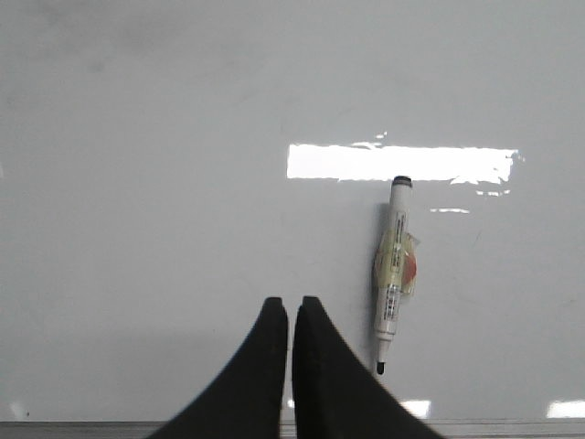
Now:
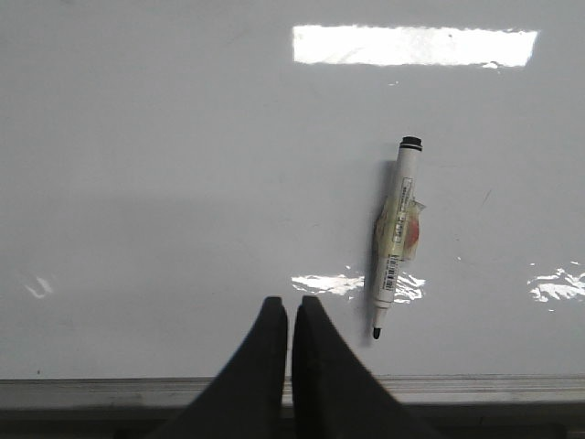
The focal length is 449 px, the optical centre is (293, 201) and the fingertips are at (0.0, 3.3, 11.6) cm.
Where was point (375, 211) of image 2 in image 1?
[372, 249]
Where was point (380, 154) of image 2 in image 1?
[375, 197]
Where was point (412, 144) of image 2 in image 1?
[403, 180]
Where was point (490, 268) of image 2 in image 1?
[487, 305]
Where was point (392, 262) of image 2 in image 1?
[392, 292]
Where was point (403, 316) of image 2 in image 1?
[406, 351]
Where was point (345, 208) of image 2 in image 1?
[343, 246]
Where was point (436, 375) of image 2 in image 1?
[445, 419]
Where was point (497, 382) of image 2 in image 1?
[508, 427]
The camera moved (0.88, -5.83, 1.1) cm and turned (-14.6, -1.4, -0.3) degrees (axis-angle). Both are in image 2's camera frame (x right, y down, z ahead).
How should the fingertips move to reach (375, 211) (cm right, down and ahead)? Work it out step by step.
Same point in image 1: (372, 249)
Lens distortion: small
Corrected for the turn = (372, 249) rotated by (14.6, 1.4, 0.3) degrees = (384, 134)
Shift in y = 134 − 211 = -77 px
Pixels from centre = 134 − 201 = -67 px
Depth = (focal length × move down − pixels from centre × move ahead) ÷ shift = (449 × (-5.83) − (-67) × 1.1) ÷ (-77) = (-2617.67 − (-73.7)) ÷ (-77) = -2543.97 ÷ (-77) = 33.0 cm
Right of the camera = (x − centre x) × depth ÷ focal length = (375 − 293) × 33.0 ÷ 449 = 6.0 cm
Down from the camera = (y − centre y) × depth ÷ focal length = (211 − 201) × 33.0 ÷ 449 = 0.7 cm
From the fingertips = (right, down, depth) − fingertips = (6.0, 0.7, 33.0) − (0.0, 3.3, 11.6) = (6.0, -2.6, 21.4) cm
If I closed now, would that point be between the fingertips? no
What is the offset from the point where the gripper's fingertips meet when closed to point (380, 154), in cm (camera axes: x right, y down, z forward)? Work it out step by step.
Same point in image 1: (375, 197)
Lens distortion: small
Corrected for the turn = (375, 197) rotated by (14.6, 1.4, 0.3) degrees = (390, 80)
Shift in y = 80 − 154 = -74 px
Pixels from centre = 80 − 201 = -121 px
Depth = (focal length × move down − pixels from centre × move ahead) ÷ shift = (449 × (-5.83) − (-121) × 1.1) ÷ (-74) = (-2617.67 − (-133.1)) ÷ (-74) = -2484.57 ÷ (-74) = 33.6 cm
Right of the camera = (x − centre x) × depth ÷ focal length = (380 − 293) × 33.6 ÷ 449 = 6.5 cm
Down from the camera = (y − centre y) × depth ÷ focal length = (154 − 201) × 33.6 ÷ 449 = -3.5 cm
From the fingertips = (right, down, depth) − fingertips = (6.5, -3.5, 33.6) − (0.0, 3.3, 11.6) = (6.5, -6.8, 22.0) cm
If I closed now, would that point be between the fingertips? no
